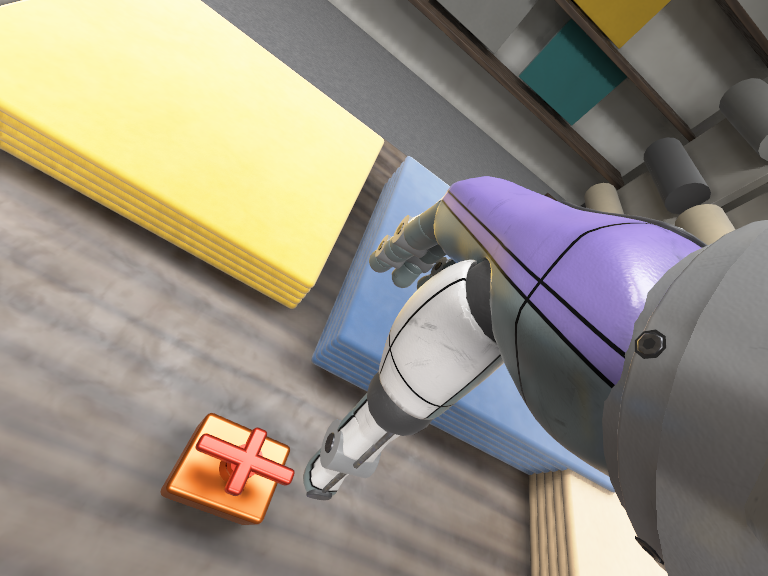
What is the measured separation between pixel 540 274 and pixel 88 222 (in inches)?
21.54

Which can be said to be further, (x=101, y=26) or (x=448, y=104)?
(x=448, y=104)

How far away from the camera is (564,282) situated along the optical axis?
66 millimetres

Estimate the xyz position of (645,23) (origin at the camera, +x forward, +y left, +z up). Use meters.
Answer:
(2.416, -1.718, 1.738)

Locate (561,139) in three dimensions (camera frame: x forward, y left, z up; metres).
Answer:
(3.251, -1.569, 1.313)

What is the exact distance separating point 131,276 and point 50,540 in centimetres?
26.5

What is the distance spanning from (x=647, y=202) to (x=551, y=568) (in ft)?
9.99

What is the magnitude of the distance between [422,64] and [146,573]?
138.16 inches

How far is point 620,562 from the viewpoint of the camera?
544 millimetres

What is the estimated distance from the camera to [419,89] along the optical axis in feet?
9.96

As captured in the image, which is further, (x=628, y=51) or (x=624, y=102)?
(x=624, y=102)

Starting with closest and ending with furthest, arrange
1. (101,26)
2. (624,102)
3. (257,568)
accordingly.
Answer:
(257,568) < (101,26) < (624,102)

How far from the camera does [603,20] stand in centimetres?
245.4

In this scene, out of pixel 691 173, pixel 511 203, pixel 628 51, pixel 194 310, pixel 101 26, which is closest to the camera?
pixel 511 203

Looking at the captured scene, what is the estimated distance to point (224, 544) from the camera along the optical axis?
372 millimetres

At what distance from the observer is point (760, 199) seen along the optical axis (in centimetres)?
208.7

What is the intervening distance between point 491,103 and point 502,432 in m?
3.28

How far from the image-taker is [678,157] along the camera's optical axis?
2.52 metres

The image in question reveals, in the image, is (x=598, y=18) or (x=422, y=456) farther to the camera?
(x=598, y=18)

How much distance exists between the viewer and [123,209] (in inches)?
18.22

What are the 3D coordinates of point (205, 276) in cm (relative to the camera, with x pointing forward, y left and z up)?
(49.4, 24.0, 1.5)

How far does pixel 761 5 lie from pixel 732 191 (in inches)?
50.19

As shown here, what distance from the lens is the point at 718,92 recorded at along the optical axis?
2753 millimetres
